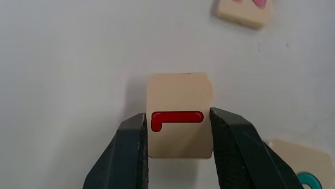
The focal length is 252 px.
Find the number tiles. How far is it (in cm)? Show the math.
Position in the image: (180, 125)
Edge pixels: (178, 157), (179, 72)
Size in pixels = √((179 − 178)² + (157 − 72)²) = 85 px
True size ≈ 3.5 cm
Distance from the camera = focal length × true size ÷ size in pixels = 252 × 3.5 ÷ 85 = 10.4 cm
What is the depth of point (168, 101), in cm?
10.2
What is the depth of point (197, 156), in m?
0.097
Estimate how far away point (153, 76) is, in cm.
10.8
